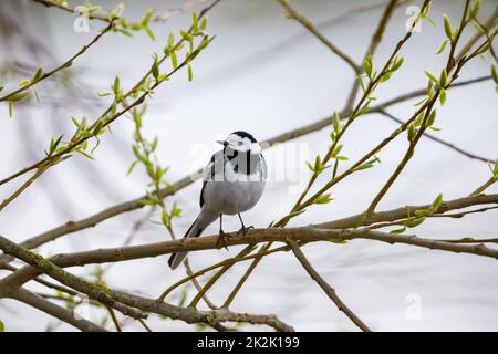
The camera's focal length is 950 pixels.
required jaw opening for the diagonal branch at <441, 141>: 3 millimeters.
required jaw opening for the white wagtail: 59 millimeters.
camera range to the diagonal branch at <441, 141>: 769 millimeters.
